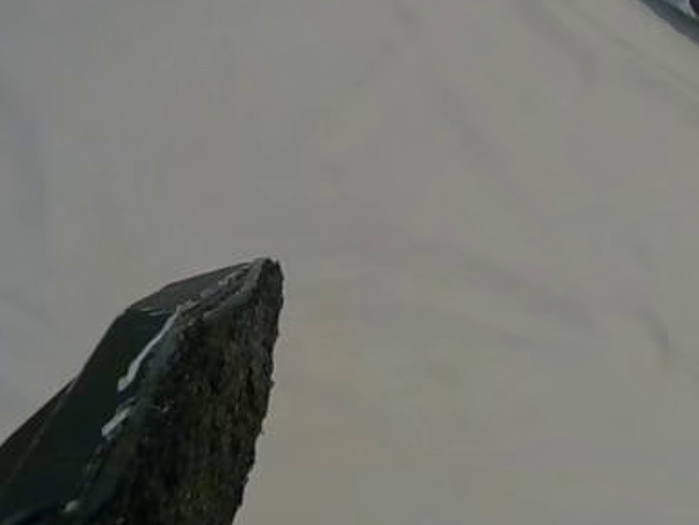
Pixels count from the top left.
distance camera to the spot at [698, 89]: 55 centimetres
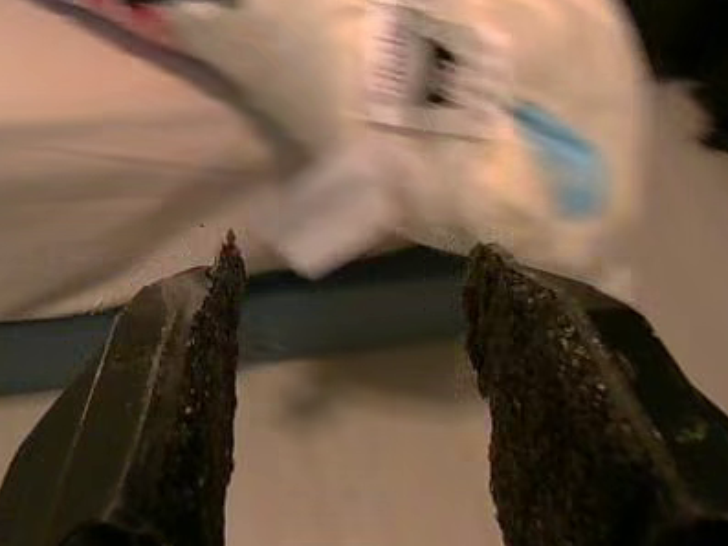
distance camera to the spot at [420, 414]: 86 centimetres
